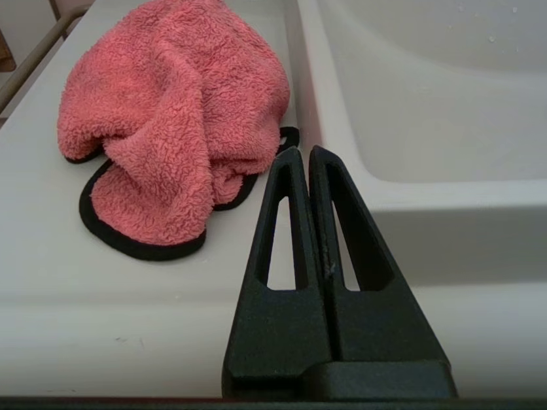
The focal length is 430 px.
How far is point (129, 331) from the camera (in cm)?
18.3
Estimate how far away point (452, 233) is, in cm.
17.9
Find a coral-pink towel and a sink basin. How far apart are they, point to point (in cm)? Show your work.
Coral-pink towel: pixel (175, 98), depth: about 21.4 cm
Sink basin: pixel (448, 52), depth: about 46.6 cm
Gap in the image plane: about 26.6 cm
Depth gap = 46.6 - 21.4 = 25.2 cm
Straight-line distance = sqrt(gap in the image plane^2 + depth gap^2) = sqrt(26.6^2 + 25.2^2) = 36.6 cm
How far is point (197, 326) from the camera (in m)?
0.18
